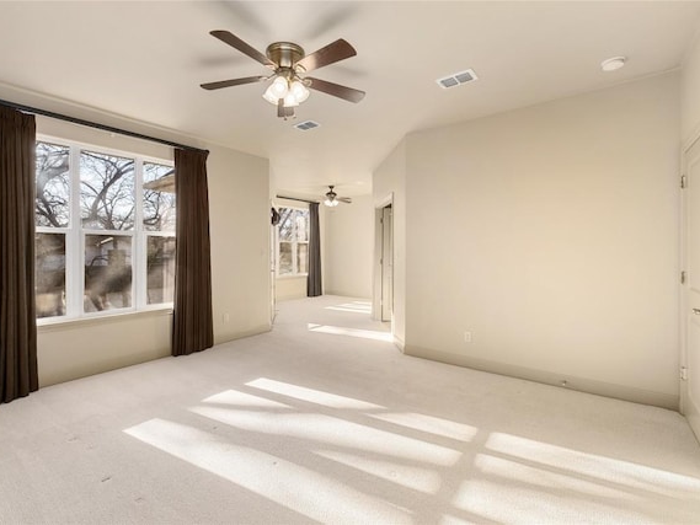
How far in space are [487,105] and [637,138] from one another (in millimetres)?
1288

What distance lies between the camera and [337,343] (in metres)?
5.16

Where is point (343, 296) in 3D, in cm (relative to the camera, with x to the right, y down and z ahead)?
(-18, 94, 998)

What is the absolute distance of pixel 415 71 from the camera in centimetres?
297

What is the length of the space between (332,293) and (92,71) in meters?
7.97

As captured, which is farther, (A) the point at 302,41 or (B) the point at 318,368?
(B) the point at 318,368

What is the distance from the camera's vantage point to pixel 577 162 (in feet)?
11.4

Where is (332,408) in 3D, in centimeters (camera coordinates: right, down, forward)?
(-14, 121, 302)

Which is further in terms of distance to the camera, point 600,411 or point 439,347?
point 439,347

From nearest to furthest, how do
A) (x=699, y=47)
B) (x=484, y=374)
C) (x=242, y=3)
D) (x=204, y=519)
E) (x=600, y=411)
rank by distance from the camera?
(x=204, y=519) → (x=242, y=3) → (x=699, y=47) → (x=600, y=411) → (x=484, y=374)

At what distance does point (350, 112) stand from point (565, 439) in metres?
3.40

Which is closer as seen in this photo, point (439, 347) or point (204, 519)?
point (204, 519)

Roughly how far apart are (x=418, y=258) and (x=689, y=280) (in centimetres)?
244

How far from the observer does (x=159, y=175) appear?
4460mm

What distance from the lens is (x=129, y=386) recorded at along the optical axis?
136 inches

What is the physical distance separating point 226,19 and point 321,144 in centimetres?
274

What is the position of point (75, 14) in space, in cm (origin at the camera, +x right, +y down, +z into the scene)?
(-168, -152, 219)

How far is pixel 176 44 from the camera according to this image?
253 cm

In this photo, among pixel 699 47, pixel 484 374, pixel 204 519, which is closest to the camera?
pixel 204 519

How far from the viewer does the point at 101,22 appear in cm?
228

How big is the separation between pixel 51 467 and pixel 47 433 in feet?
1.80

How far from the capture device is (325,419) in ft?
9.28

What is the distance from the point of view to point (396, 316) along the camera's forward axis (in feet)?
17.1
